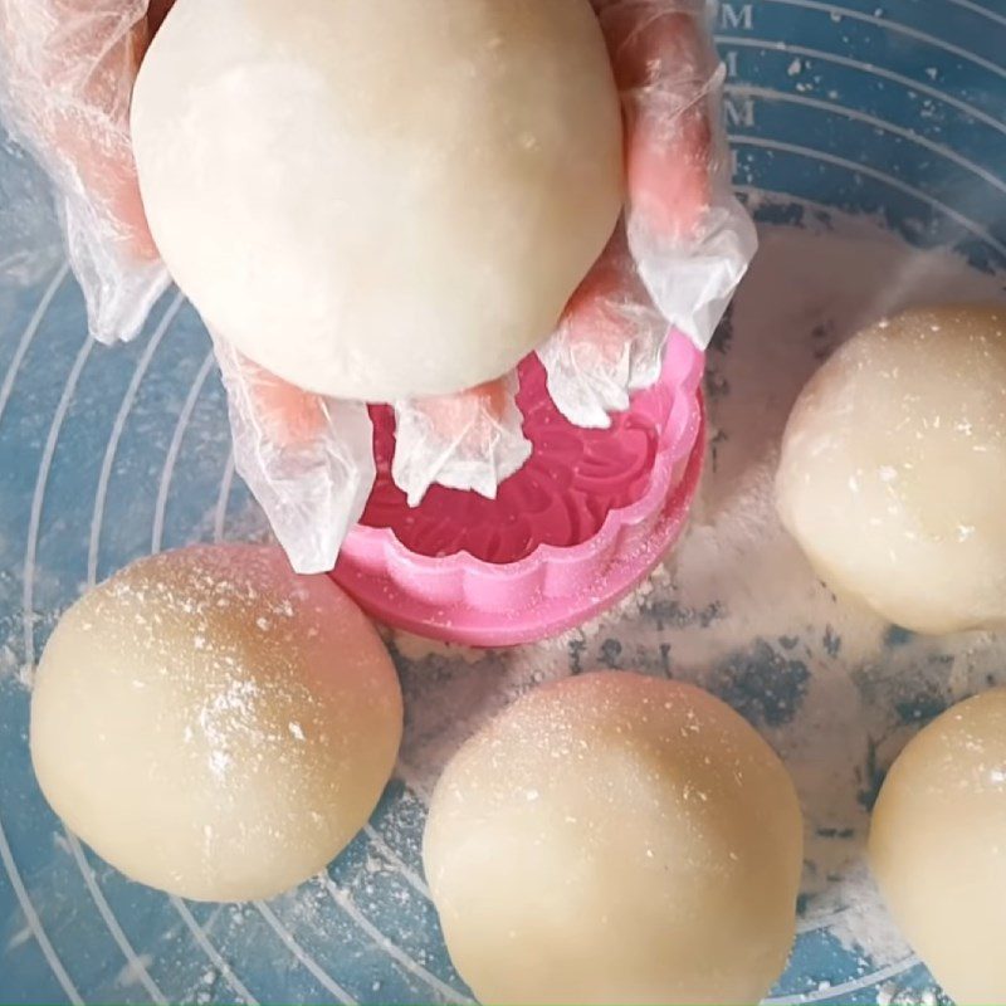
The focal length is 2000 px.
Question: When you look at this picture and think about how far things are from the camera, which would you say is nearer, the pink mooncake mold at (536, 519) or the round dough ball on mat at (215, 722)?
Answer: The round dough ball on mat

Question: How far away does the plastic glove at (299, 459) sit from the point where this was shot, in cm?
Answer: 36.2 cm

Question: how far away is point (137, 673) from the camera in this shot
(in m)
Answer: 0.368 m

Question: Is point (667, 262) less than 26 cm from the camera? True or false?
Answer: False

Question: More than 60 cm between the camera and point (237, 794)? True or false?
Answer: False

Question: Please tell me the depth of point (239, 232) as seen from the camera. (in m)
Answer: 0.320 m

